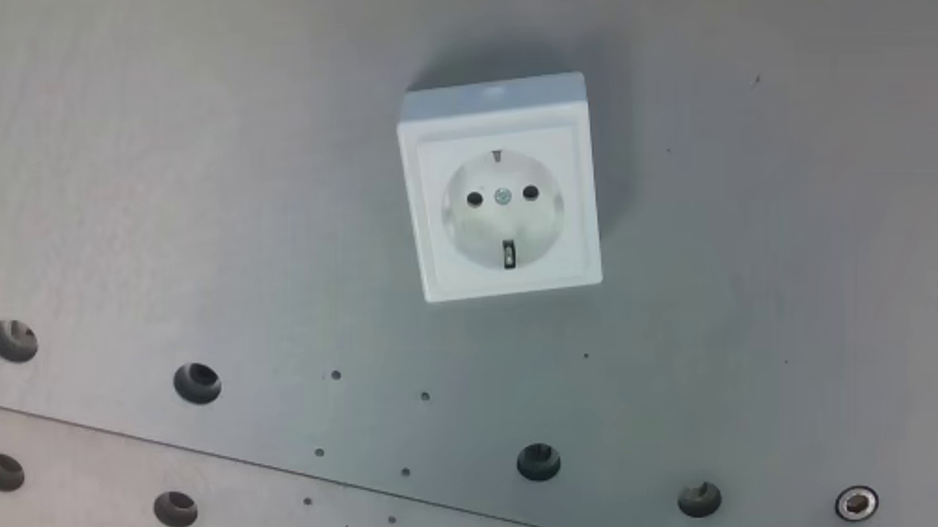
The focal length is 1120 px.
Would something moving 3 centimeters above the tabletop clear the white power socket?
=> Nope
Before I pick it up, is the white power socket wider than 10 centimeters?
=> Nope
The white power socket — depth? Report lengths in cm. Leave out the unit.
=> 37.2
